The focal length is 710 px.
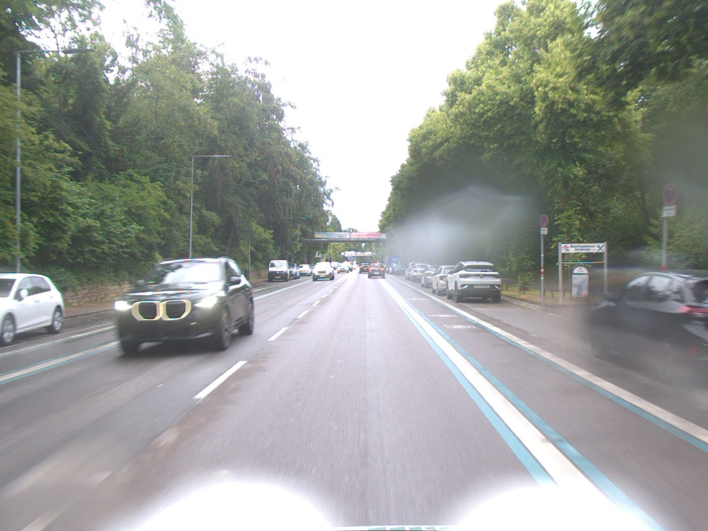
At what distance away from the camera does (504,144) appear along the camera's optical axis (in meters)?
25.5

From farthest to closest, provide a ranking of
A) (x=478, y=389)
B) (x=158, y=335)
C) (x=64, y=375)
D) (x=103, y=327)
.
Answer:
(x=103, y=327) > (x=158, y=335) > (x=64, y=375) > (x=478, y=389)

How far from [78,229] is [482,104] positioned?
16.3 m

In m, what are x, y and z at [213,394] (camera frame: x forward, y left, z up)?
(8.42, 1.63, -1.43)

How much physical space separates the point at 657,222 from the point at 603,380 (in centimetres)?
2310

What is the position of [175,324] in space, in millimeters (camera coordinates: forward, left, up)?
(12998, 3197, -1002)

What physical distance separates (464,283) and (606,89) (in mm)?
13975

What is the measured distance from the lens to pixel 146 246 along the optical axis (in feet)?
127

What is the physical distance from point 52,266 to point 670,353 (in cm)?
2717

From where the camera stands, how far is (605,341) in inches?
456

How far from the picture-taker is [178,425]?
686 centimetres

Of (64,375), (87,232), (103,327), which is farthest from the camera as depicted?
(87,232)

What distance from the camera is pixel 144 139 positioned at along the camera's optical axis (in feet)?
139

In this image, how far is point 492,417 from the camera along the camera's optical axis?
7.07m

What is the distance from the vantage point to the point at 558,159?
24.9 meters

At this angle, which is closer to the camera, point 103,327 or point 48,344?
point 48,344

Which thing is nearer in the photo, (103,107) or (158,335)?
(158,335)

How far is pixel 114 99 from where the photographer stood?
1551 inches

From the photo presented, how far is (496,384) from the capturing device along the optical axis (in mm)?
9080

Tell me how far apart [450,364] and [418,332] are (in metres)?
5.25

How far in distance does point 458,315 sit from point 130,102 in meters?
25.9

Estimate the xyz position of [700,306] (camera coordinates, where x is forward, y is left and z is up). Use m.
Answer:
(8.90, -4.40, -0.50)

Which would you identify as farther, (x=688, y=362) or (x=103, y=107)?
(x=103, y=107)
